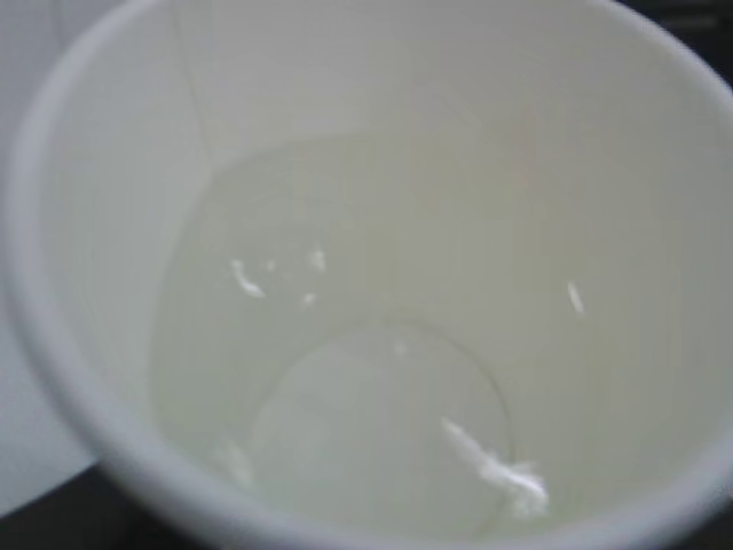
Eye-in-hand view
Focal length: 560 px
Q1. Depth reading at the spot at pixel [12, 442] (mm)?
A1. 291mm

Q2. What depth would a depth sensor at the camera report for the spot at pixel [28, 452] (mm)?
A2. 288mm

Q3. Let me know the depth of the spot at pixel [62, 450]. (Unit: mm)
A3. 290mm

